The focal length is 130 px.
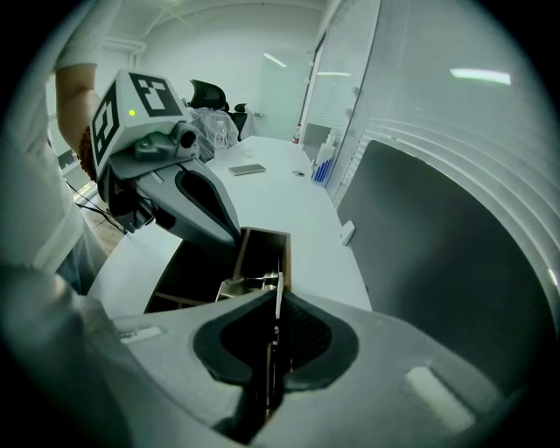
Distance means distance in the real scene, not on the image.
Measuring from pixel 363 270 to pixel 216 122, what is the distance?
0.95 metres

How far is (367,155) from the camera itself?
0.896ft

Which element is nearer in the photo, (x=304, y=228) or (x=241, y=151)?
(x=304, y=228)

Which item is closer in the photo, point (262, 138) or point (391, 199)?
point (391, 199)

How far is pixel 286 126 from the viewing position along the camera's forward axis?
6.701ft

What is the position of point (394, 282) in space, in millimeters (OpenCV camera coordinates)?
(191, 100, 168)

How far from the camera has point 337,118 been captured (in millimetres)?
493

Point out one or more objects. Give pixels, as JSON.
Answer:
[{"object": "linear ceiling light", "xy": [274, 59]}, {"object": "dark office chair", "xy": [206, 92]}]

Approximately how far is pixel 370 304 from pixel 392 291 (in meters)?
0.06

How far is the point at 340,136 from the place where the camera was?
45.8cm

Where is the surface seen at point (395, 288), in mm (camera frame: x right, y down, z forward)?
(189, 109, 163)

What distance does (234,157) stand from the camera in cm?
67.1

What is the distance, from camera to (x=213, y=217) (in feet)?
0.38

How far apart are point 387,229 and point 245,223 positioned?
0.32 m

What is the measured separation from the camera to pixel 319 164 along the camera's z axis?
540mm

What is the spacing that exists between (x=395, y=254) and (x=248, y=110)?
2.77 meters

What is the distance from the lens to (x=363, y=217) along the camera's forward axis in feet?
0.93
